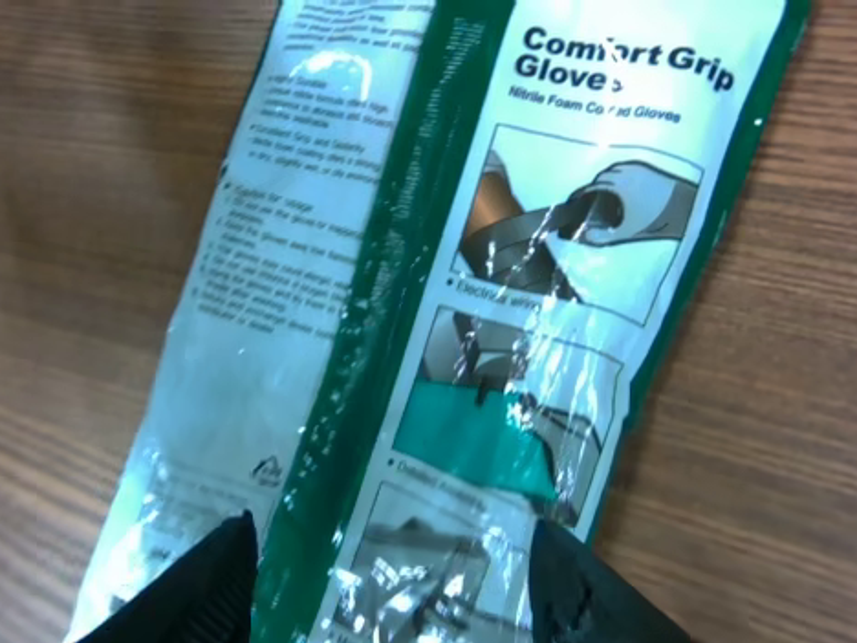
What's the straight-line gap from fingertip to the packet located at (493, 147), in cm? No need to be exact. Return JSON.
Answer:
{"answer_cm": 10}
